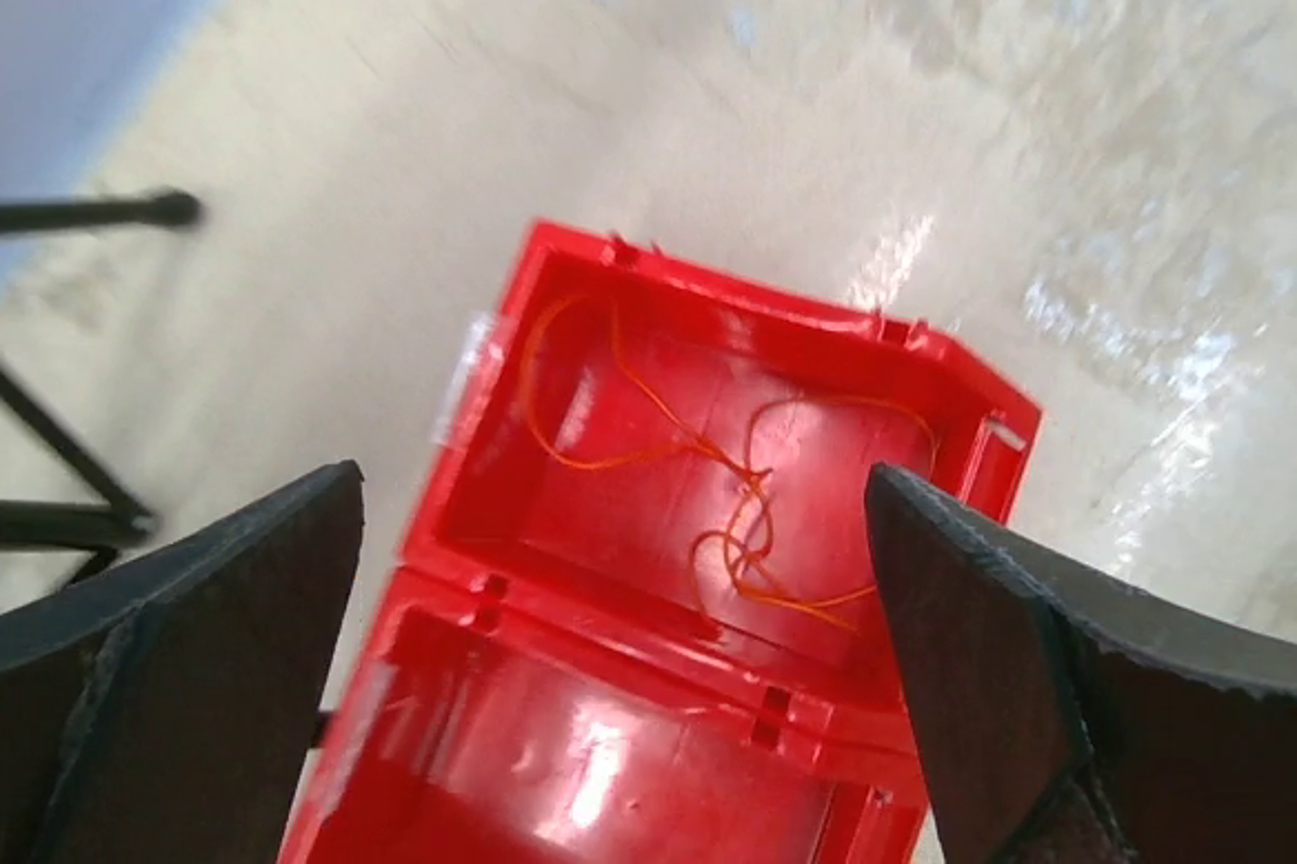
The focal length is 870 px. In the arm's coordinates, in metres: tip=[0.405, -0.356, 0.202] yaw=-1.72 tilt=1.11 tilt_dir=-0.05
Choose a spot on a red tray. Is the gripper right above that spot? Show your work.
Red tray: pixel (582, 551)
Where the gripper would land: (727, 528)
Gap right in the picture ~ -0.056 m
Gap up in the picture ~ -0.009 m
Picture right, in the arm's axes = (cos(yaw), sin(yaw)) = (cos(-1.72), sin(-1.72)) = (-0.149, -0.989)
Picture up, in the arm's axes = (-sin(yaw), cos(yaw)) = (0.989, -0.149)
Move = gap right * picture right + gap up * picture up = -0.056 * (-0.149, -0.989) + (-0.009) * (0.989, -0.149) = (-0.001, 0.057) m
New position = tip + move = (0.405, -0.356) + (-0.001, 0.057) = (0.404, -0.299) m
Distance to move = sqrt((-0.001)**2 + 0.057**2) = 0.057 m
Lined up (within 0.02 m)? 0.057 >= 0.02, so no
